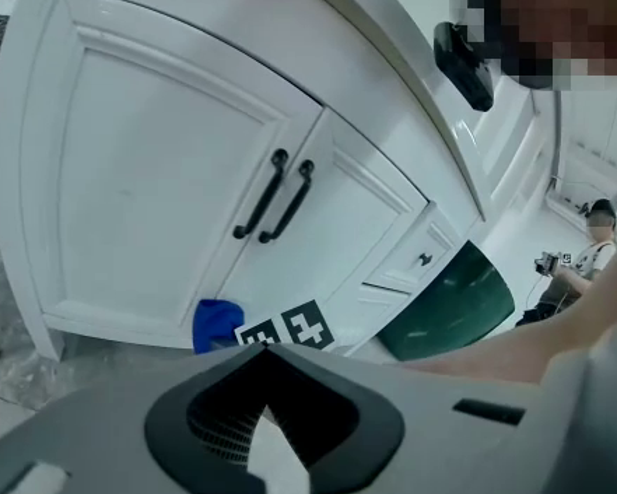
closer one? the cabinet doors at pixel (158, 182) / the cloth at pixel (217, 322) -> cabinet doors
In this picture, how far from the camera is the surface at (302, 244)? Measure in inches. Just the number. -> 12.8
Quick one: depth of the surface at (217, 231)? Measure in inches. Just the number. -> 9.8
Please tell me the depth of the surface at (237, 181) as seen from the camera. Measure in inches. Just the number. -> 8.7
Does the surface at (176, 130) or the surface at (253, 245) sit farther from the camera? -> surface at (253, 245)
